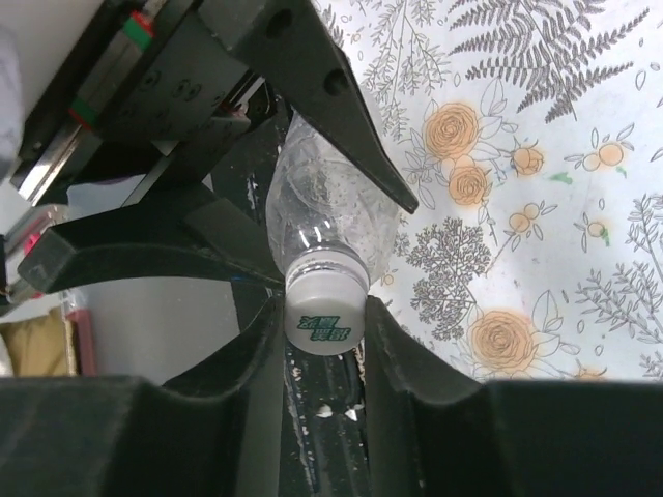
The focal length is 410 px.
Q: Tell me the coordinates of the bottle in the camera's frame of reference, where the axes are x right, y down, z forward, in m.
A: [0.000, -0.012, 0.158]
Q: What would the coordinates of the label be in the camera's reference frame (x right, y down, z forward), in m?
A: [-0.003, 0.024, 0.137]
